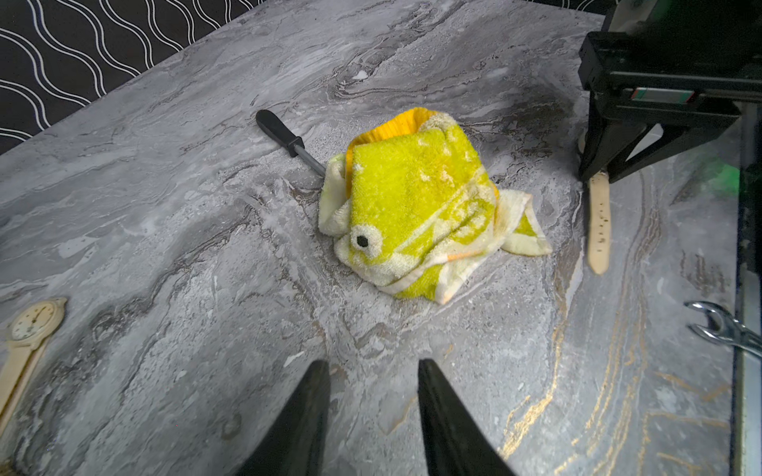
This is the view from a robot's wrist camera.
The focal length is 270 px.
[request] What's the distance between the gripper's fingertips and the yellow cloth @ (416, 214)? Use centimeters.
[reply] around 10.2 cm
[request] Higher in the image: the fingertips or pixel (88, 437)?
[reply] the fingertips
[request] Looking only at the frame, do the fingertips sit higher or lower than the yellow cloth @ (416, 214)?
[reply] lower
